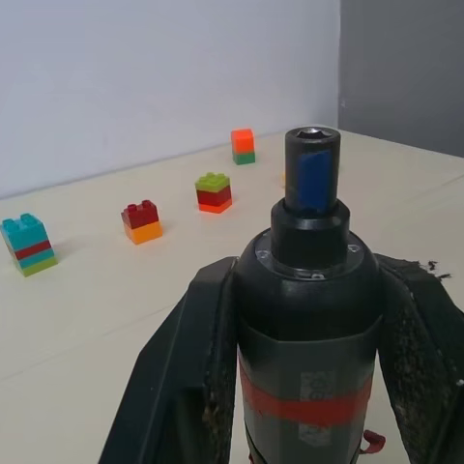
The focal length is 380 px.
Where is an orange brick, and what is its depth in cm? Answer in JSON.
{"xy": [151, 231], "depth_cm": 41.2}
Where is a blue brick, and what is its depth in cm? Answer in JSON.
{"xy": [22, 232], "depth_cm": 35.5}
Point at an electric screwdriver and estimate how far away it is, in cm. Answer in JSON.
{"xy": [297, 314], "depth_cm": 7.5}
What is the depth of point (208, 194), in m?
0.458
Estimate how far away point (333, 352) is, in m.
0.077
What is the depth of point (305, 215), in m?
0.076
